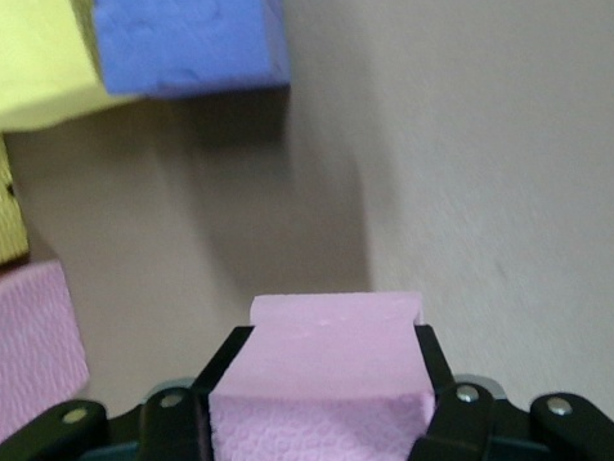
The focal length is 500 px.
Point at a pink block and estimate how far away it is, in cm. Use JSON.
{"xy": [327, 386], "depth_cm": 11.6}
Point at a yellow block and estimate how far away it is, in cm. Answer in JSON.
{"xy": [23, 52], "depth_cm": 16.9}
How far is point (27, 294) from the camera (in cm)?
21.4
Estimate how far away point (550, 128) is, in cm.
23.5
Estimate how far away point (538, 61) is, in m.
0.232
